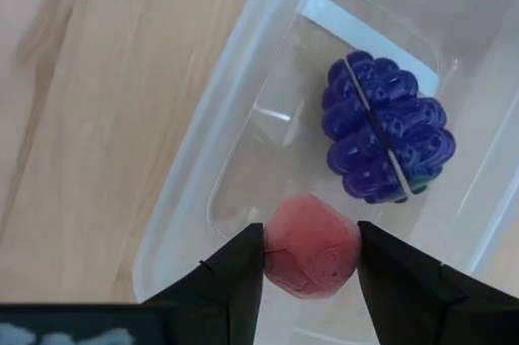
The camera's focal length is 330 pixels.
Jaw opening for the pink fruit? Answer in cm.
2.9 cm
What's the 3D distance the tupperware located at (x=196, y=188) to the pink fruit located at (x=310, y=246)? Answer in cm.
7.5 cm
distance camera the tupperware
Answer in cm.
14.9 cm
